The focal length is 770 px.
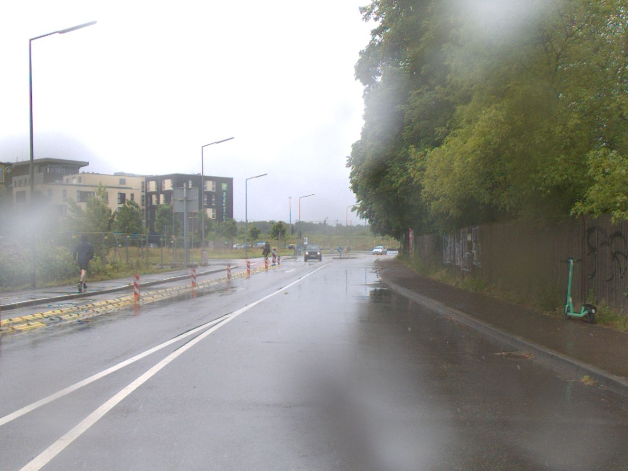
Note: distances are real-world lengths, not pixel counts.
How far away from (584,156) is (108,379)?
11.2 meters

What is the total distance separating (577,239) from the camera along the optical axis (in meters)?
16.8

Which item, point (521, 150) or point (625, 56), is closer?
point (625, 56)

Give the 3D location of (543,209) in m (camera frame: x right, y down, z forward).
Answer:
(5.49, -0.59, 18.21)

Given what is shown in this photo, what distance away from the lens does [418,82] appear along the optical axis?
25.7 m

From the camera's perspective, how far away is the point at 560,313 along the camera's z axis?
1578 centimetres

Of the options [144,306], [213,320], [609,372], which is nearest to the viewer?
[609,372]

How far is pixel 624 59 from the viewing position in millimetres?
15169

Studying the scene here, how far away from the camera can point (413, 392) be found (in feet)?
26.2

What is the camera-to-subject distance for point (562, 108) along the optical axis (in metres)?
15.2

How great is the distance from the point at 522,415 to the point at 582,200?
10903 millimetres

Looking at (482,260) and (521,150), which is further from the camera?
(482,260)

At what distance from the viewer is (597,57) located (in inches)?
588

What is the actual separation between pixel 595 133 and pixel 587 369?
738 cm

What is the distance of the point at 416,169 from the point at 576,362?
13206 millimetres

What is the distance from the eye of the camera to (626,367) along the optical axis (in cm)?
913

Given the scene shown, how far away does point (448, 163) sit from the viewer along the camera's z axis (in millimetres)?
15631

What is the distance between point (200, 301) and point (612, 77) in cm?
1794

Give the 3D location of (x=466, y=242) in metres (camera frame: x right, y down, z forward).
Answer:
(5.57, 0.26, 27.85)

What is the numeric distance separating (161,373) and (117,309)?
1153 centimetres

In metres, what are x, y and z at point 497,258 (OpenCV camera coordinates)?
(5.68, 0.67, 23.67)

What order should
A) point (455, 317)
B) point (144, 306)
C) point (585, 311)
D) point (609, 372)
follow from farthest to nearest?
point (144, 306)
point (455, 317)
point (585, 311)
point (609, 372)

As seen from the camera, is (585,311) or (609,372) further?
(585,311)
